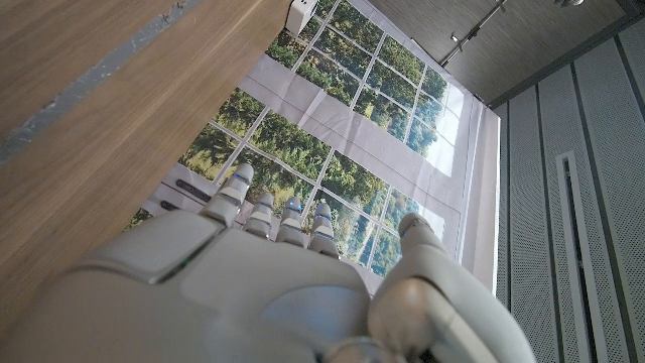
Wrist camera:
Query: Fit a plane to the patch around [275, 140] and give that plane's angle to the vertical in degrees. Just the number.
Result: 2
